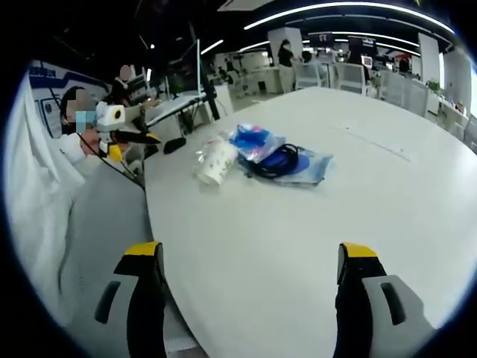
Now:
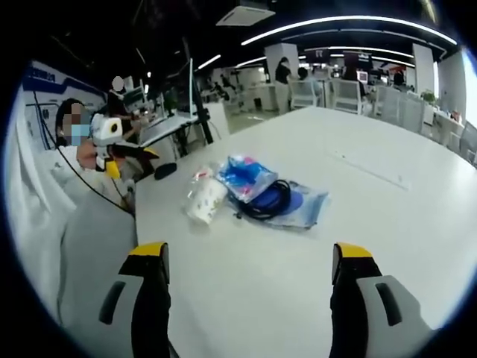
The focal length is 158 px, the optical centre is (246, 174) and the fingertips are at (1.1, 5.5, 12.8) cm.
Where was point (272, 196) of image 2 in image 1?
[280, 158]
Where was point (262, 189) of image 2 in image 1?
[271, 150]
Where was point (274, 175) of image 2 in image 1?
[282, 139]
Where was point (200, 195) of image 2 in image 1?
[212, 156]
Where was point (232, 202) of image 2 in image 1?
[241, 164]
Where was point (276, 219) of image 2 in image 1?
[285, 177]
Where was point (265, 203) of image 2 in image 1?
[274, 163]
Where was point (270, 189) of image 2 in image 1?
[278, 152]
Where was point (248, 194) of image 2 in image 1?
[258, 154]
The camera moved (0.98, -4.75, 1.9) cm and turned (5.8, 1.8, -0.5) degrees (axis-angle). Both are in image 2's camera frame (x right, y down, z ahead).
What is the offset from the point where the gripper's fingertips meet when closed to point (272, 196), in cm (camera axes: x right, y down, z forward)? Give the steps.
Match in image 1: (280, 158)
Lens distortion: small
With the camera's turn undone = (280, 158) rotated by (-5.8, -1.8, 0.5) degrees = (275, 174)
Parallax in y = 174 - 196 = -22 px
Pixels from centre = 174 - 174 = 0 px
Depth = (focal length · move down - pixels from centre · move ahead) / parallax = (158 · (-4.75) - 0 · 1.9) / (-22) = (-750.5 - 0) / (-22) = -750.5 / (-22) = 34.1 cm
Right of the camera = (x - centre x) · depth / focal length = (272 - 246) · 34.1 / 158 = 5.6 cm
Down from the camera = (y - centre y) · depth / focal length = (196 - 174) · 34.1 / 158 = 4.7 cm
Offset = (right, down, depth) - fingertips = (5.6, 4.7, 34.1) - (1.1, 5.5, 12.8) = (4.5, -0.8, 21.3) cm
Is that point where the fingertips would close? no
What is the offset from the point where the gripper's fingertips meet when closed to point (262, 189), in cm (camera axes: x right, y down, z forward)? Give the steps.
Match in image 1: (271, 150)
Lens distortion: small
With the camera's turn undone = (271, 150) rotated by (-5.8, -1.8, 0.5) degrees = (266, 166)
Parallax in y = 166 - 189 = -23 px
Pixels from centre = 166 - 174 = -8 px
Depth = (focal length · move down - pixels from centre · move ahead) / parallax = (158 · (-4.75) - (-8) · 1.9) / (-23) = (-750.5 - (-15.2)) / (-23) = -735.3 / (-23) = 32.0 cm
Right of the camera = (x - centre x) · depth / focal length = (262 - 246) · 32.0 / 158 = 3.2 cm
Down from the camera = (y - centre y) · depth / focal length = (189 - 174) · 32.0 / 158 = 3.0 cm
Offset = (right, down, depth) - fingertips = (3.2, 3.0, 32.0) - (1.1, 5.5, 12.8) = (2.1, -2.5, 19.2) cm
Is that point where the fingertips would close? no
